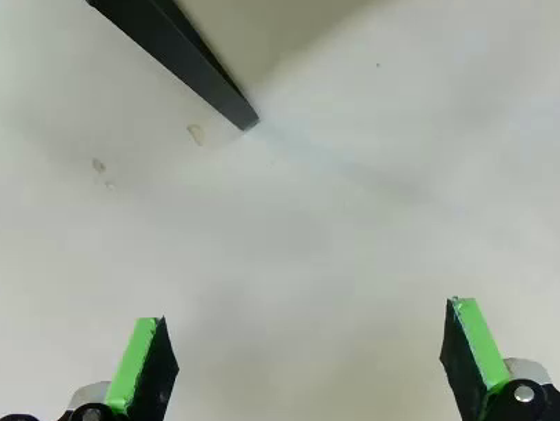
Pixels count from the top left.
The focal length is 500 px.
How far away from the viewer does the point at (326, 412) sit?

23.8 cm.

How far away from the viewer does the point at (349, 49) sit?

24.4 cm.

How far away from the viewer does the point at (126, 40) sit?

26.6 cm.

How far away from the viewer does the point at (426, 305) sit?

23.3 cm.

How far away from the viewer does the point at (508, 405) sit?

8.9 cm.

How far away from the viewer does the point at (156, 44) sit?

13.2 cm.

